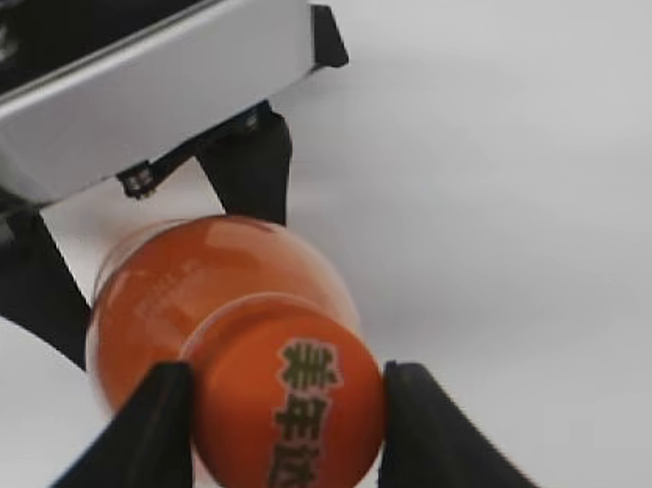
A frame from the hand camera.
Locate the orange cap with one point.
<290, 409>

